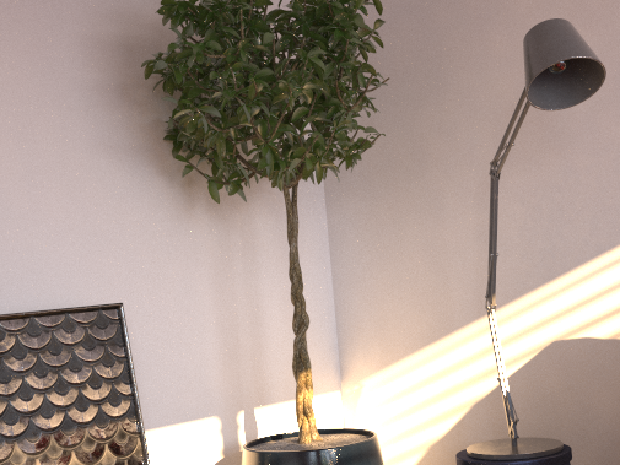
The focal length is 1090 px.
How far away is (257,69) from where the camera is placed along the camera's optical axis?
2953 mm

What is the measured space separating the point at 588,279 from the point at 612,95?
21.5 inches

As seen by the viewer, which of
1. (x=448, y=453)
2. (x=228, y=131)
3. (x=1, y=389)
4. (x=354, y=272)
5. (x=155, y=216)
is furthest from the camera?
(x=354, y=272)

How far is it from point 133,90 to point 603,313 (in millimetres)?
1582

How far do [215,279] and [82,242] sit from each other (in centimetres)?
52

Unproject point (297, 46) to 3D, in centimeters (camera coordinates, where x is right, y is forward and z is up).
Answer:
(-4, 327, 55)

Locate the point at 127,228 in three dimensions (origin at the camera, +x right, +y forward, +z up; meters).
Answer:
(-0.56, 3.32, 0.01)

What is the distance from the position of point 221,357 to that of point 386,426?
0.68m

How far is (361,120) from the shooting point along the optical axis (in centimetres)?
385

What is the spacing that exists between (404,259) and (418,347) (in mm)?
307

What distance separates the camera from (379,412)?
151 inches

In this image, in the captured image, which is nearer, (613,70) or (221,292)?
(613,70)

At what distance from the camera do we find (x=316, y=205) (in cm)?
394

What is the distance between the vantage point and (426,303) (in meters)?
3.67

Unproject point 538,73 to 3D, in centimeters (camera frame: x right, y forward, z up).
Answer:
(53, 256, 37)

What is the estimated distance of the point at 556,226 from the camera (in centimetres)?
332

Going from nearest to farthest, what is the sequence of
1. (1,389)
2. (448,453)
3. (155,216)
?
(1,389) < (155,216) < (448,453)

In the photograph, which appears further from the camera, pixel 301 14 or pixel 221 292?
pixel 221 292

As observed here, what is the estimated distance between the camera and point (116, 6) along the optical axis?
11.1 ft

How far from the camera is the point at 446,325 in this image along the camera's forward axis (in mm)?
3620

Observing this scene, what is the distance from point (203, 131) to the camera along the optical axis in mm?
3169

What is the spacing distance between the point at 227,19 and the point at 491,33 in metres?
0.88

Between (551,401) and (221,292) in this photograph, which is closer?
(551,401)
